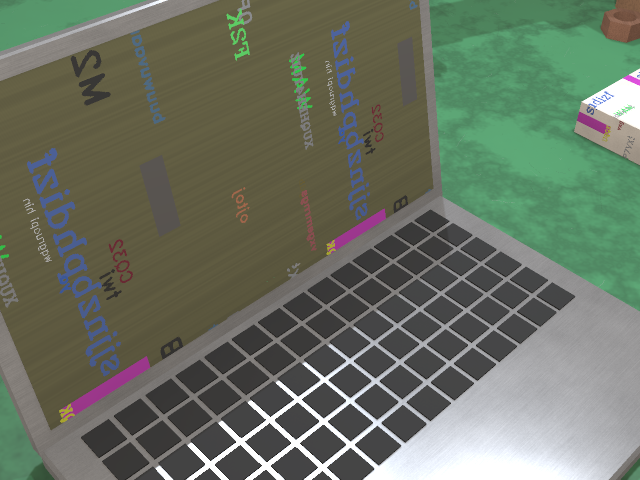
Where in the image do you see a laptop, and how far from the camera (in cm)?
(280, 264), 47.4 cm

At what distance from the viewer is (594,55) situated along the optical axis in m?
0.737

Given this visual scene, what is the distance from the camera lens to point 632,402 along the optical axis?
42.9 cm

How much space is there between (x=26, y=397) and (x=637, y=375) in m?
0.311

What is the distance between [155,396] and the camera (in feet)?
1.400

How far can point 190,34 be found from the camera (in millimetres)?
386

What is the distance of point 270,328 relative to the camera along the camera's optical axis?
1.521ft

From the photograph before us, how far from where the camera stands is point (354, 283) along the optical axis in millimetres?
492

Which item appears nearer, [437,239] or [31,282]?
[31,282]

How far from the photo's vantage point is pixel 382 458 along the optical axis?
0.400 metres

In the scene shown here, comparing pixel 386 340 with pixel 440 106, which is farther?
pixel 440 106

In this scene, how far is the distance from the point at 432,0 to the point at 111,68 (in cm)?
52.3

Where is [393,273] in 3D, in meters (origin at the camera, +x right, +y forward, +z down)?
(0.044, 0.499, 0.020)

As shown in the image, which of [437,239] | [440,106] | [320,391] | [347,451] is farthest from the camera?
[440,106]

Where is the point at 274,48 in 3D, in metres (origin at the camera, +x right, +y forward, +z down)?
(-0.023, 0.423, -0.098)

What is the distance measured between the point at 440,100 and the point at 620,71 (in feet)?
0.554

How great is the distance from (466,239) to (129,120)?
0.780 ft

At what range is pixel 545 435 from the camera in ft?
1.353
